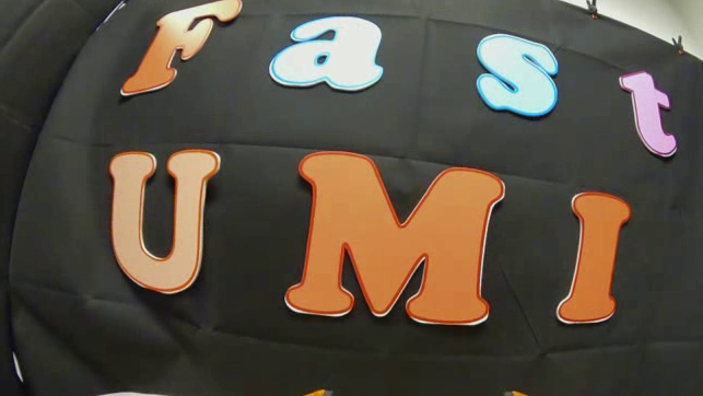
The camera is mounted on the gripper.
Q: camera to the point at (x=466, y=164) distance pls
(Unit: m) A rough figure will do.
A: The point at (x=466, y=164) sits about 0.50 m away.
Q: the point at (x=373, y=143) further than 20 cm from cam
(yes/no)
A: Yes.
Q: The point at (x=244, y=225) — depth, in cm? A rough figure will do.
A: It's roughly 50 cm from the lens.
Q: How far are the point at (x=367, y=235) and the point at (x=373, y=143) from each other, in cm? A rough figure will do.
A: 16 cm or so.
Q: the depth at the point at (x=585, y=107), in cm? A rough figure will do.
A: Somewhere near 52 cm.
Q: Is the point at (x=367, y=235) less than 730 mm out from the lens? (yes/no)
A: Yes.
